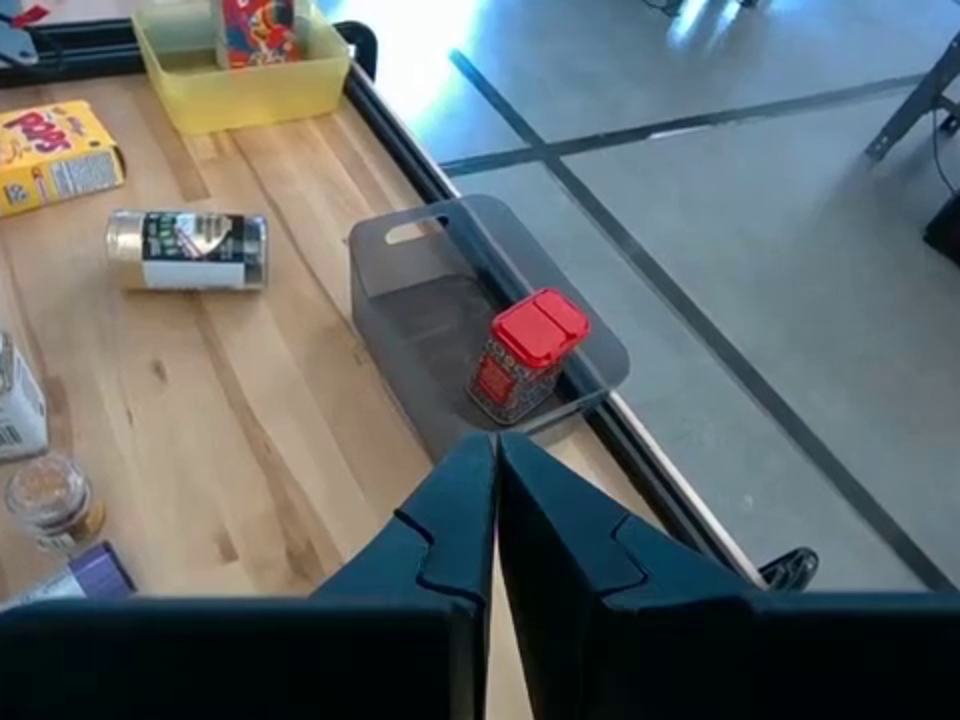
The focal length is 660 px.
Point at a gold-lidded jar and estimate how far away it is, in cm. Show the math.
Pixel: (51, 501)
Endpoints: (26, 530), (86, 478)
Apparent size = √((86 − 26)² + (530 − 478)²) = 79 px
Actual size ≈ 4.0 cm
Distance from the camera = focal length × actual size / apparent size = 660 × 4.0 / 79 = 33.4 cm
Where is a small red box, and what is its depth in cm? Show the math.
Pixel: (543, 327)
Endpoints: (487, 413), (561, 294)
Apparent size = √((561 − 487)² + (413 − 294)²) = 140 px
Actual size ≈ 10.1 cm
Distance from the camera = focal length × actual size / apparent size = 660 × 10.1 / 140 = 47.6 cm
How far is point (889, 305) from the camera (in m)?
2.06
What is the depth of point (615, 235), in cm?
201.9
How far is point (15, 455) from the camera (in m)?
0.40
